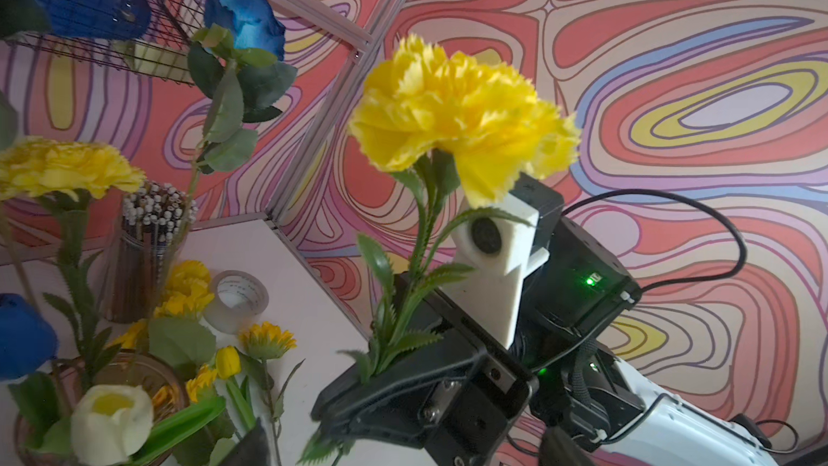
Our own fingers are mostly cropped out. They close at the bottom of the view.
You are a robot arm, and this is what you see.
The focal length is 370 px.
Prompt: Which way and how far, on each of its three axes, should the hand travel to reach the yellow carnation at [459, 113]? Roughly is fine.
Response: right 2 centimeters; up 7 centimeters; forward 4 centimeters

